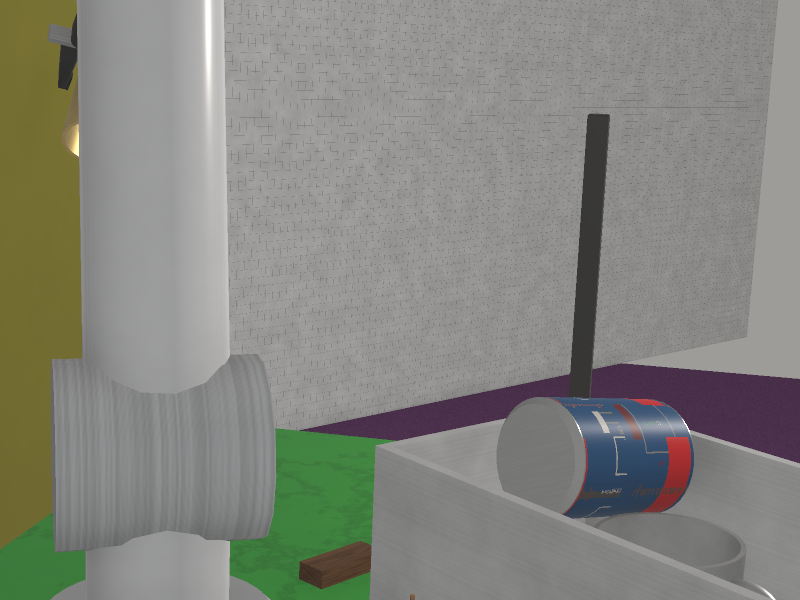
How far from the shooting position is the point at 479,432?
85.7 cm

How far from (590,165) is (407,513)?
3.07m

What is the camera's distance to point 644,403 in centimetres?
83.0

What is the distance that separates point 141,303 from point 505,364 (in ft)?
14.06

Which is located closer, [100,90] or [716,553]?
[100,90]

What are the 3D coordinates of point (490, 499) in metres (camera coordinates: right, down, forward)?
(0.051, 0.112, 0.734)

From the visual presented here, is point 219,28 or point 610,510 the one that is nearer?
point 219,28

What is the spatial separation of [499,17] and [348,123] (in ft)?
2.53

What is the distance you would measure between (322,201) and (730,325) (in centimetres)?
250.0

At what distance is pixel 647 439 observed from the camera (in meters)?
0.80

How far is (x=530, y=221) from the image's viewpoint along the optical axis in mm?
4906

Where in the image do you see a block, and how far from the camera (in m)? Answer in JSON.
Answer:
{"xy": [336, 565], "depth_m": 0.895}

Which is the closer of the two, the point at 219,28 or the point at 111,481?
the point at 111,481

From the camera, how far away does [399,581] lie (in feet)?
2.64

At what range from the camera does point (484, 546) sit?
0.74 metres

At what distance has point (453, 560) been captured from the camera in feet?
2.50

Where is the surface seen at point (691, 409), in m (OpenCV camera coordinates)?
(1.063, 0.399, 4.764)

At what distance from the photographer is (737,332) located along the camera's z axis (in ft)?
19.66
